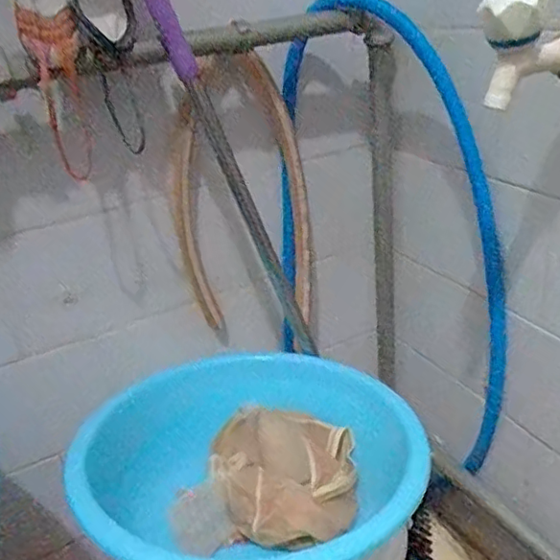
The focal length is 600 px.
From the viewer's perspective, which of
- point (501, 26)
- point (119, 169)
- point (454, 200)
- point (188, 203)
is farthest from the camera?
point (454, 200)

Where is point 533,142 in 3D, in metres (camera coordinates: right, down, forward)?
(0.244, -0.132, 0.575)

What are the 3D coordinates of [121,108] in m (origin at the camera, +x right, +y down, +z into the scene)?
(-0.164, -0.177, 0.618)

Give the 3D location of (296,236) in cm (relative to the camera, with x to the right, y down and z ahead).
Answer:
(2.3, -5.9, 80.3)

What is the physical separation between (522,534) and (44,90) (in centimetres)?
75.6

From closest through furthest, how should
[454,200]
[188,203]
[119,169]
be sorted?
[119,169], [188,203], [454,200]

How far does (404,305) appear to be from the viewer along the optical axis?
0.91 meters

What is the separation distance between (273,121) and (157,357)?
0.37 meters

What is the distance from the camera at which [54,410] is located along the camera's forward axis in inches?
31.08

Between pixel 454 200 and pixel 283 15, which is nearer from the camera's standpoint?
pixel 283 15

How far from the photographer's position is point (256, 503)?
594 mm

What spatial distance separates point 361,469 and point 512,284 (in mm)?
266

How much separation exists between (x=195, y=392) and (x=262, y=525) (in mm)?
180

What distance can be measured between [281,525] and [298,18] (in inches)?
21.69

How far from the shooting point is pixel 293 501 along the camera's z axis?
602 mm

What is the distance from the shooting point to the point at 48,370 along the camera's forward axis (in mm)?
763

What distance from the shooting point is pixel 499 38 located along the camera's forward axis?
41.8cm

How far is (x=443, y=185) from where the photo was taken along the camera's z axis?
80.6cm

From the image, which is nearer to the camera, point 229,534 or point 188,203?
point 229,534

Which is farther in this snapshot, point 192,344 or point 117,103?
point 192,344

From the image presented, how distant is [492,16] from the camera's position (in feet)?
1.36

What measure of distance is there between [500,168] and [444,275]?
0.28 m

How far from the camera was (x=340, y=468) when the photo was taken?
66.6 centimetres
